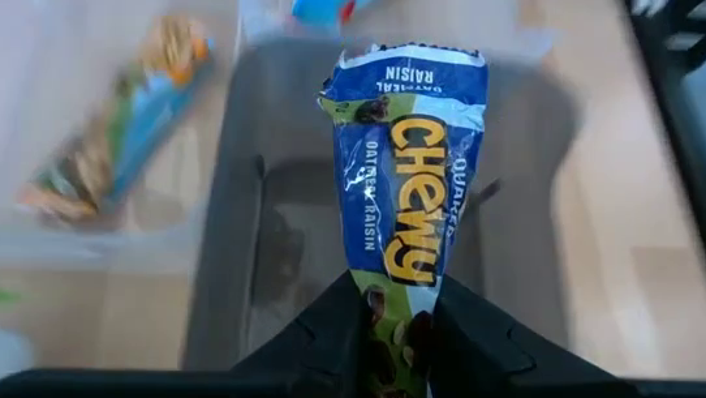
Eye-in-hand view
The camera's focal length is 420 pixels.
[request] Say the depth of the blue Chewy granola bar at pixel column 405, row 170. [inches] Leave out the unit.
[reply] 3.1
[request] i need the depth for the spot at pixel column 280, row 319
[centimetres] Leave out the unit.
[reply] 19.1
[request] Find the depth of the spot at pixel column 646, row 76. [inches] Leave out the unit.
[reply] 11.7
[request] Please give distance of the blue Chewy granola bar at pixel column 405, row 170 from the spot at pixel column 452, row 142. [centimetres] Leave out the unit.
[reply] 1.0
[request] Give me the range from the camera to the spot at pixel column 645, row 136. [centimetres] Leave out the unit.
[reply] 27.4
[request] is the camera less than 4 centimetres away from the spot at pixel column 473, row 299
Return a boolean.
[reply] False
